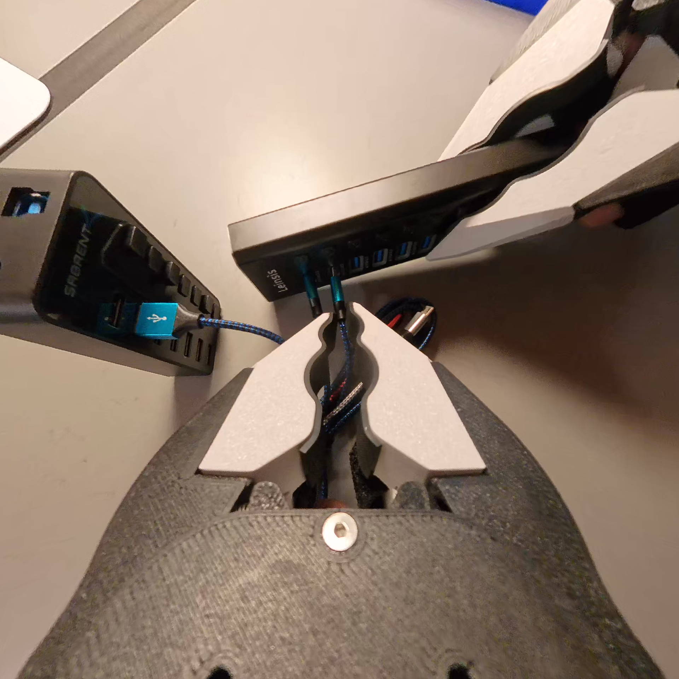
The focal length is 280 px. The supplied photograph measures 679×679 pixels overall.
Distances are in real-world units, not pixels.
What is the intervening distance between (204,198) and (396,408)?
214mm

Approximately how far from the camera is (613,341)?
0.569ft

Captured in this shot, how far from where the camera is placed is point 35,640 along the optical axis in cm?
13.9

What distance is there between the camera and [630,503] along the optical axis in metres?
0.15

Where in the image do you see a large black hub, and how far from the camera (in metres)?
[110, 272], 0.101 metres

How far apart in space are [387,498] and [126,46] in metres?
0.42

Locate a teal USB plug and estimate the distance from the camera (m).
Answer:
[158,320], 0.111 m

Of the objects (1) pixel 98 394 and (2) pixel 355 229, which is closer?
(2) pixel 355 229

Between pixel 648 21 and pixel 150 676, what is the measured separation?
0.22m

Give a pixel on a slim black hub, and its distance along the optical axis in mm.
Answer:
(367,227), 130 mm

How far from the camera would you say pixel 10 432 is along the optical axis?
0.549ft

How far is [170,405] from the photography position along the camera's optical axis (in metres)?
0.17

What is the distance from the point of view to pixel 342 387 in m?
0.17

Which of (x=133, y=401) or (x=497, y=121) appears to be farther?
(x=133, y=401)

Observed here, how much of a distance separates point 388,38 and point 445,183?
0.768 ft

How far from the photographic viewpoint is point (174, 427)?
0.17 metres

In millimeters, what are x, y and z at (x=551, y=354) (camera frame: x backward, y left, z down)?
(-172, -129, 9)

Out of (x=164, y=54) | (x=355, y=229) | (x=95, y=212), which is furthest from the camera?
(x=164, y=54)

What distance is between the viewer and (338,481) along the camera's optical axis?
6.17 inches

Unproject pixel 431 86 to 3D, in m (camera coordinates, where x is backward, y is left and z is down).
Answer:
(-0.235, -0.076, -0.209)
